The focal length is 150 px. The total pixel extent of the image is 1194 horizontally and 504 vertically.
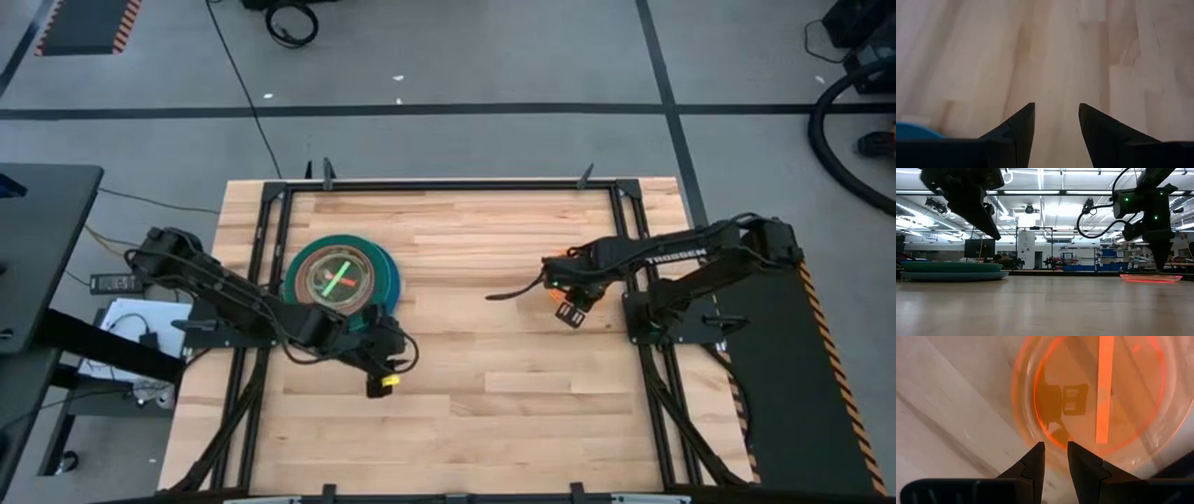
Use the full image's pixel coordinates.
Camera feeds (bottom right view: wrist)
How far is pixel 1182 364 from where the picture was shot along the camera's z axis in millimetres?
141

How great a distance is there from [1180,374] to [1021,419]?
160 millimetres

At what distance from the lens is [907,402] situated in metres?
0.124

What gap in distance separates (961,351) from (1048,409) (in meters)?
0.085

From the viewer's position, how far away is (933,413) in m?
0.129

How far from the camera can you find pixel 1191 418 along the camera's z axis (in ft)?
0.530

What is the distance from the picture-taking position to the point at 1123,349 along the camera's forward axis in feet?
0.429

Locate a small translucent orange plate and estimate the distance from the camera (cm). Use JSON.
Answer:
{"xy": [1096, 396], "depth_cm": 14.2}

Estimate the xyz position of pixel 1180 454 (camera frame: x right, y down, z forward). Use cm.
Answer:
(16.3, 4.0, 17.7)

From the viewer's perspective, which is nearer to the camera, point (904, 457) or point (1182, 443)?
point (904, 457)

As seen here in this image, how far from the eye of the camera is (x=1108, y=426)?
15.5 centimetres

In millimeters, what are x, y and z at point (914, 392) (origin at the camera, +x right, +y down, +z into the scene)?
(-105, -24, 122)

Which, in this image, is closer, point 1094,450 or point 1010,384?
point 1010,384

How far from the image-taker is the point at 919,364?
0.116m

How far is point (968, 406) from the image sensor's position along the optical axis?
13.1 centimetres

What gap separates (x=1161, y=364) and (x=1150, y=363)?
0.012 m

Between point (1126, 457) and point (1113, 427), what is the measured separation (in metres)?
0.043

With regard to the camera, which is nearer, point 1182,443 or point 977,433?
point 977,433
